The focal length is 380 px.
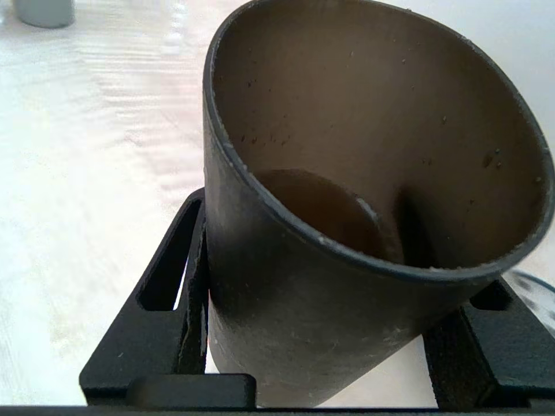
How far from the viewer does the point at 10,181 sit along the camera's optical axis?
0.980ft

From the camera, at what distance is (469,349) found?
2.74 inches

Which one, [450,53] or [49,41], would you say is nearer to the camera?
[450,53]

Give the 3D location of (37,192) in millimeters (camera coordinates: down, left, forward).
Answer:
(-12, 193, 299)

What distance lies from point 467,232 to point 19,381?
244 millimetres

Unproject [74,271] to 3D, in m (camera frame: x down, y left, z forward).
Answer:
(0.045, 0.143, 0.262)

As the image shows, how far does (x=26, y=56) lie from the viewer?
0.412 m

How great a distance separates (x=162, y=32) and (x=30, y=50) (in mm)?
169

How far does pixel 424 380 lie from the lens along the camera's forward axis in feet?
0.901

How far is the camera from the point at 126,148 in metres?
0.358

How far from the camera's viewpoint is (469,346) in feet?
0.228

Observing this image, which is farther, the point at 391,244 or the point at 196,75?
the point at 196,75

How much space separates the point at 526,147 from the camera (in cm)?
7.4

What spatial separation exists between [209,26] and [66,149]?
0.327 m

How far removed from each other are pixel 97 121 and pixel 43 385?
0.253 meters

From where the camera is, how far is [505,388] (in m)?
0.061

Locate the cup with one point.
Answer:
(272, 323)

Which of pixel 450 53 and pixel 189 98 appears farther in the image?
pixel 189 98
